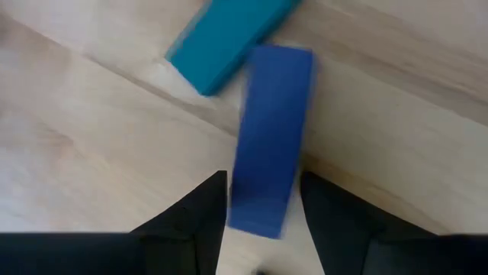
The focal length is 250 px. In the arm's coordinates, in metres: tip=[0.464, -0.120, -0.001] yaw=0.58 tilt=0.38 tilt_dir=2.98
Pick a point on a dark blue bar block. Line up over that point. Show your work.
Dark blue bar block: at (271, 137)
Going straight down, the gripper lands at: (268, 183)
Gap right in the image ~ 0.005 m
Gap up in the image ~ 0.022 m
Image right, in the arm's axes = (cos(yaw), sin(yaw)) = (cos(0.58), sin(0.58)) = (0.836, 0.548)
Image up, in the arm's axes = (-sin(yaw), cos(yaw)) = (-0.548, 0.836)
Move = gap right * image right + gap up * image up = 0.005 * (0.836, 0.548) + 0.022 * (-0.548, 0.836) = (-0.008, 0.021) m
New position = tip + move = (0.464, -0.120) + (-0.008, 0.021) = (0.456, -0.099) m
Distance to move = sqrt((-0.008)**2 + 0.021**2) = 0.022 m
Lined up already (within 0.02 m)? 0.022 >= 0.02, so no
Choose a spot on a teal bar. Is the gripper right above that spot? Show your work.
Teal bar: at (229, 34)
Going straight down, the gripper lands at: (268, 183)
Gap right in the image ~ -0.012 m
Gap up in the image ~ 0.060 m
Image right, in the arm's axes = (cos(yaw), sin(yaw)) = (cos(0.58), sin(0.58)) = (0.836, 0.548)
Image up, in the arm's axes = (-sin(yaw), cos(yaw)) = (-0.548, 0.836)
Move = gap right * image right + gap up * image up = -0.012 * (0.836, 0.548) + 0.060 * (-0.548, 0.836) = (-0.043, 0.044) m
New position = tip + move = (0.464, -0.120) + (-0.043, 0.044) = (0.421, -0.076) m
Distance to move = sqrt((-0.043)**2 + 0.044**2) = 0.062 m
Lined up (within 0.02 m)? 0.062 >= 0.02, so no
